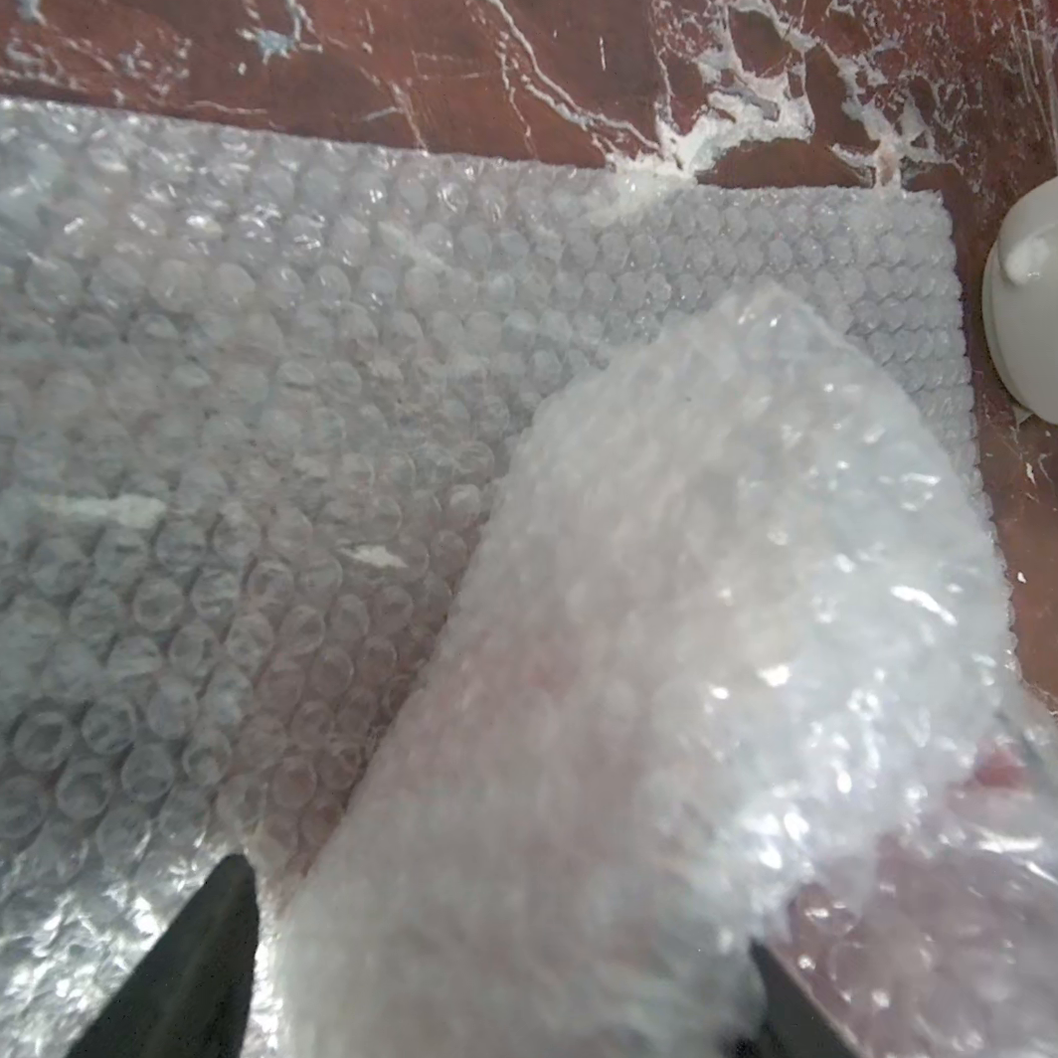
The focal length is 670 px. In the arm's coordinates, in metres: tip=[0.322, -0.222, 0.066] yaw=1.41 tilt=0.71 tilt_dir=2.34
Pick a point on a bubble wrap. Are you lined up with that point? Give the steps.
Bubble wrap: at (9, 421)
Going straight down, the gripper lands at: (337, 774)
Gap right in the image ≈ -0.061 m
Gap up in the image ≈ 0.065 m
Image right, in the arm's axes = (cos(yaw), sin(yaw)) = (cos(1.41), sin(1.41)) = (0.160, 0.987)
Image up, in the arm's axes = (-sin(yaw), cos(yaw)) = (-0.987, 0.160)
Move = gap right × image right + gap up × image up = -0.061 × (0.160, 0.987) + 0.065 × (-0.987, 0.160) = (-0.074, -0.050) m
New position = tip + move = (0.322, -0.222) + (-0.074, -0.050) = (0.248, -0.272) m
Distance to move = √((-0.074)² + (-0.050)²) = 0.089 m
Lined up (within 0.02 m)? 0.089 ≥ 0.02, so no
